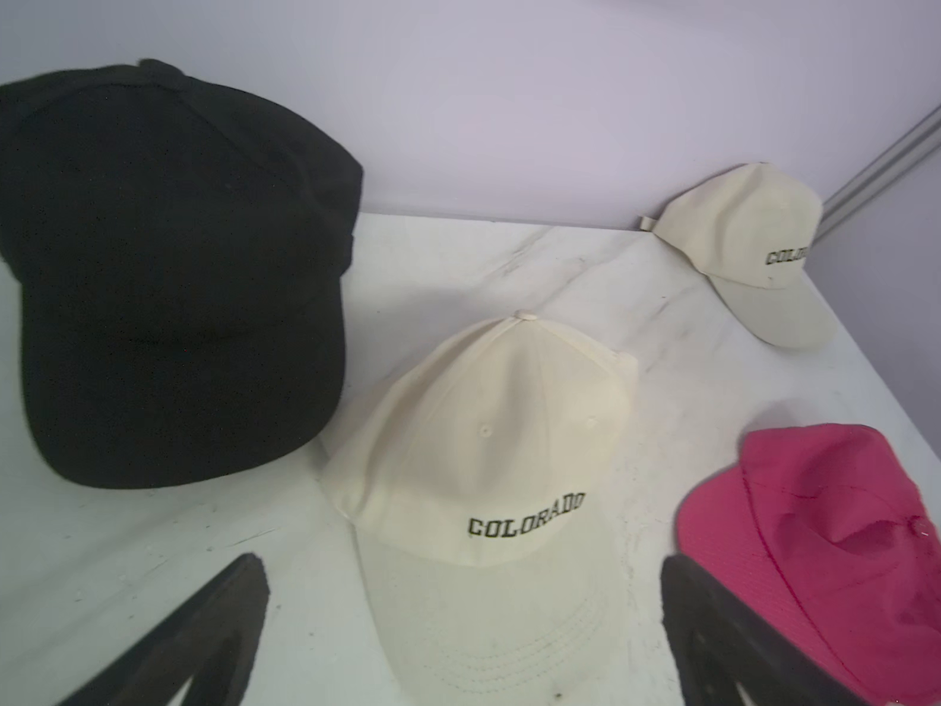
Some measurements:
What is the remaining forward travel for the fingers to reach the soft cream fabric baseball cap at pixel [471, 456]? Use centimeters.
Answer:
Around 11.3 centimeters to go.
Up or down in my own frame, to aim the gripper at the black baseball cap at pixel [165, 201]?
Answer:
You'd move up.
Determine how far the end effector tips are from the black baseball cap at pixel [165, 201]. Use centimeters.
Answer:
approx 22.2 centimeters
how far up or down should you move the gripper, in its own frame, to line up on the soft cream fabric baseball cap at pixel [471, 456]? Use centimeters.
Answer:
The gripper should go 6.3 centimeters down.
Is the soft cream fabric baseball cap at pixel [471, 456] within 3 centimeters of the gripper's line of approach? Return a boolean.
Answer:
false
